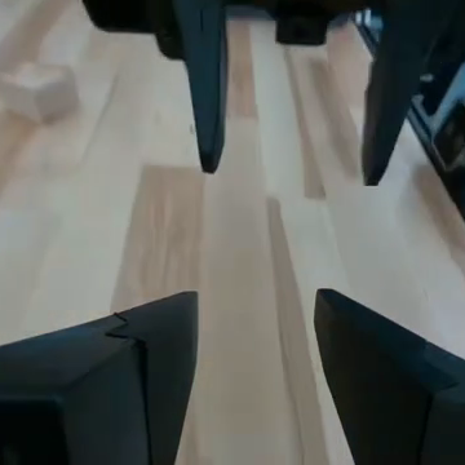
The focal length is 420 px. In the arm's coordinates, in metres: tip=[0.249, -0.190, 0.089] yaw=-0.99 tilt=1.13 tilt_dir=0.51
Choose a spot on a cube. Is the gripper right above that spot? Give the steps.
Cube: pixel (39, 94)
Going straight down, the gripper lands at: (211, 443)
Error right in the image ~ -0.138 m
Error up in the image ~ 0.240 m
Image right, in the arm's axes = (cos(yaw), sin(yaw)) = (cos(-0.99), sin(-0.99)) = (0.549, -0.836)
Image up, in the arm's axes = (-sin(yaw), cos(yaw)) = (0.836, 0.549)
Move = error right * image right + error up * image up = -0.138 * (0.549, -0.836) + 0.240 * (0.836, 0.549) = (0.125, 0.247) m
New position = tip + move = (0.249, -0.190) + (0.125, 0.247) = (0.374, 0.057) m
Distance to move = sqrt(0.125**2 + 0.247**2) = 0.277 m
Lined up (within 0.02 m)? 0.277 >= 0.02, so no
